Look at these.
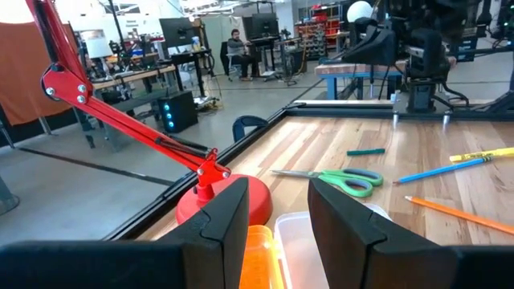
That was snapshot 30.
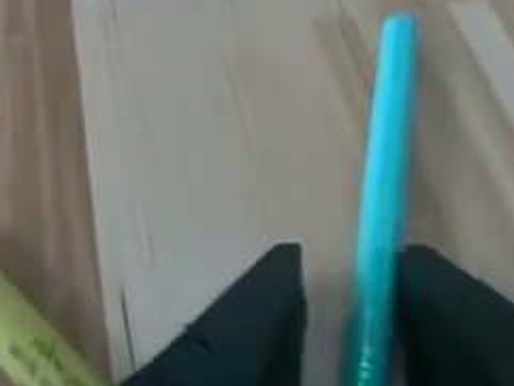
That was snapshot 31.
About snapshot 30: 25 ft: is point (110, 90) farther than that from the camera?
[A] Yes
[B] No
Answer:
B
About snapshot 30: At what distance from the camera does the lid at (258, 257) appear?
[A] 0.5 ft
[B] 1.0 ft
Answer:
B
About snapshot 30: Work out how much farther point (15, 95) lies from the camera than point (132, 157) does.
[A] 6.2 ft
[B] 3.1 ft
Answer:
B
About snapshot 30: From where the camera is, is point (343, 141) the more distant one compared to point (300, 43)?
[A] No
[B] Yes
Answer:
A
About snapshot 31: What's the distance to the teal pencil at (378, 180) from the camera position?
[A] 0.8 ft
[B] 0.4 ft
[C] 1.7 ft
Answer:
B
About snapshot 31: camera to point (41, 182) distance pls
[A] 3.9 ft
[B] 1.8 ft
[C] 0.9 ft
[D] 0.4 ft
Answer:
D
